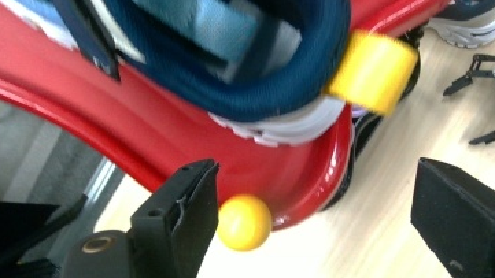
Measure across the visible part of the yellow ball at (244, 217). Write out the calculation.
Physical span ≈ 3.0 cm
Edges: (244, 195), (244, 251)
Span in pixels = 251 − 195 = 56 px
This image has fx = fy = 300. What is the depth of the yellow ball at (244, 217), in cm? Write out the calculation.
Depth = focal length × physical span / span in pixels = 300 × 3.0 / 56 = 16.1 cm
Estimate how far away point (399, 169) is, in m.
0.47
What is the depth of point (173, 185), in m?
0.08
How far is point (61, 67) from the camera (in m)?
0.17
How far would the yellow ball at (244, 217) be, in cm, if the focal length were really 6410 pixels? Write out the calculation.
Depth = focal length × physical span / span in pixels = 6410 × 3.0 / 56 = 343.4 cm
